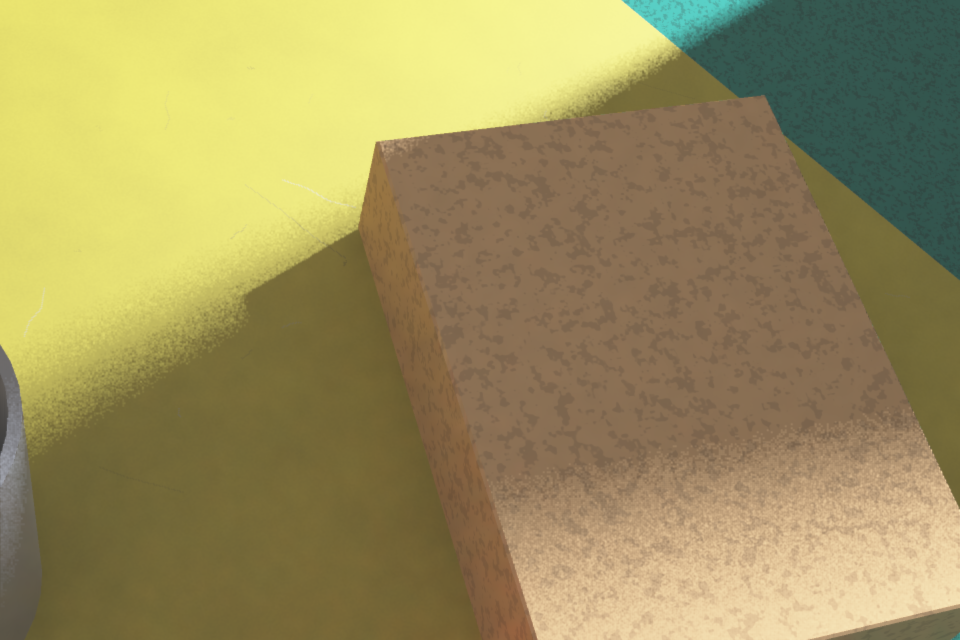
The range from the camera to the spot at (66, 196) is 19 inches.
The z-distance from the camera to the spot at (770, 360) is 18 inches.
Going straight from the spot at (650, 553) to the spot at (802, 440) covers 2 inches.
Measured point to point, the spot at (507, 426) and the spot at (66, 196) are 6 inches apart.
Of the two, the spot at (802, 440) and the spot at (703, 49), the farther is the spot at (703, 49).
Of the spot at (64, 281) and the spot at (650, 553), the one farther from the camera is the spot at (64, 281).
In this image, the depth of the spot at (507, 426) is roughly 17 inches.
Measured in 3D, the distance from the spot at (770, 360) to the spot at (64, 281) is 8 inches.
